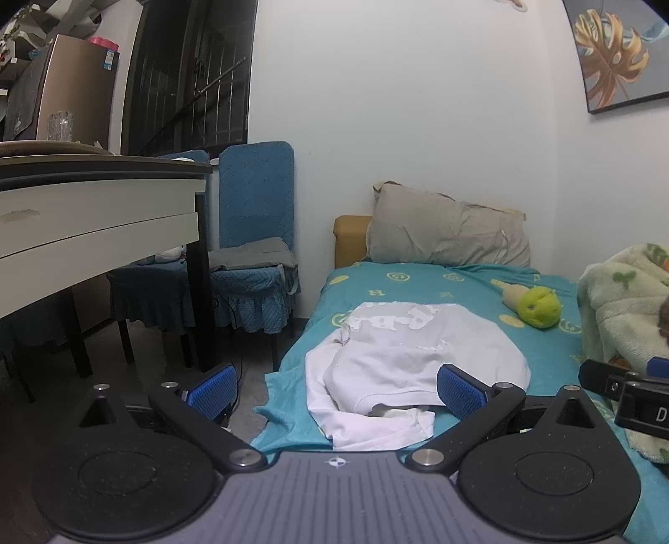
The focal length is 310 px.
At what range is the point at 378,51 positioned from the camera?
1.122m

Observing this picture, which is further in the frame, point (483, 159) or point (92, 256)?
point (483, 159)

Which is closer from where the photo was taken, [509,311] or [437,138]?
[509,311]

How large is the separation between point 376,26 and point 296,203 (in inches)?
38.89

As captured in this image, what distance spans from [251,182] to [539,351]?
4.217ft

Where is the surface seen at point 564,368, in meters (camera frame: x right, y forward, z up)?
(0.439, 0.476, -0.149)

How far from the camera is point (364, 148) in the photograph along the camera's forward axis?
126.9 centimetres

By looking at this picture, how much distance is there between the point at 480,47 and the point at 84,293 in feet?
7.931

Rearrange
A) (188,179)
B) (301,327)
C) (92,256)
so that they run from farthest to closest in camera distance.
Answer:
(301,327) > (188,179) > (92,256)

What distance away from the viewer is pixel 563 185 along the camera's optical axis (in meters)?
1.150

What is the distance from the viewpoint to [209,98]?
134.9cm

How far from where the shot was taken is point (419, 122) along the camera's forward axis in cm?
120.4

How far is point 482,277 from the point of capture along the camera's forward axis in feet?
3.385

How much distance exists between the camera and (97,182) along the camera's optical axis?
0.366 m

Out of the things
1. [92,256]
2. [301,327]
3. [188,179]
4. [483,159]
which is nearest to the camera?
[92,256]

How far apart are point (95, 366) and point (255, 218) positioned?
104.5cm

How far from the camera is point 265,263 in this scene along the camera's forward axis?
108.3 cm

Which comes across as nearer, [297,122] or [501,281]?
[501,281]

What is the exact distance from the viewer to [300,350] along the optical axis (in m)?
0.587

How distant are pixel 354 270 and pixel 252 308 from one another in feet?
1.264

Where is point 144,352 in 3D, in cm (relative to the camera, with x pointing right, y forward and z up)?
(-91.0, 123.7, -28.8)

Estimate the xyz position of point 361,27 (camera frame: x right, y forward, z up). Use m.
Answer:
(0.107, 1.088, 1.258)

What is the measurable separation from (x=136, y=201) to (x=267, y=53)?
1.217 metres
